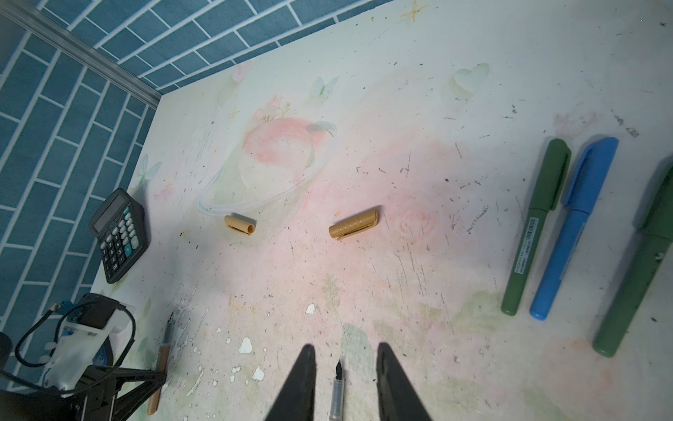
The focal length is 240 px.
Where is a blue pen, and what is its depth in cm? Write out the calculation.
Position in the image: (590, 176)
Edge pixels: (534, 317), (604, 138)
Span in pixels = √((604 - 534)² + (317 - 138)²) = 192 px
True span ≈ 13.8 cm
Depth = focal length × true span / span in pixels = 240 × 13.8 / 192 = 17.2 cm
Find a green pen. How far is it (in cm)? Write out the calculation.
Position in the image: (557, 155)
Edge pixels: (507, 314), (563, 140)
Span in pixels = √((563 - 507)² + (314 - 140)²) = 183 px
True span ≈ 13.8 cm
Depth = focal length × true span / span in pixels = 240 × 13.8 / 183 = 18.1 cm
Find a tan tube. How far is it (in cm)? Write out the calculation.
Position in the image: (365, 220)
Edge pixels: (330, 235), (378, 215)
Span in pixels = √((378 - 330)² + (235 - 215)²) = 52 px
True span ≈ 5.7 cm
Depth = focal length × true span / span in pixels = 240 × 5.7 / 52 = 26.3 cm
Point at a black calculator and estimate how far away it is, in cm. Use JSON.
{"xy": [117, 221], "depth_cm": 48.0}
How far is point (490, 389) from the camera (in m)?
0.178
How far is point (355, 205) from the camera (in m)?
0.273
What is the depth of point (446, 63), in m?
0.269
